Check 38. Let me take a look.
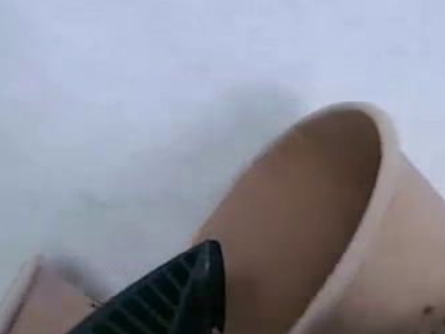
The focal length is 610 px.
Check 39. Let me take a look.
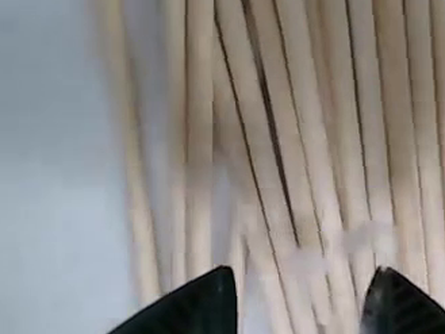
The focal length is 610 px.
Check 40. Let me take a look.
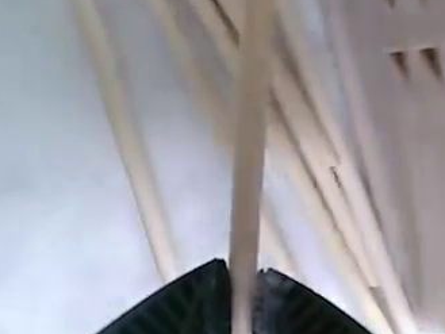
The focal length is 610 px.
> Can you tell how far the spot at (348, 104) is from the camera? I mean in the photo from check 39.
6.2 inches.
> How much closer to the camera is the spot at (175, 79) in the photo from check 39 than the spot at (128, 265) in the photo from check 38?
1.3 inches.
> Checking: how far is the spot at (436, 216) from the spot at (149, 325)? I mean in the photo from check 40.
2.8 inches.
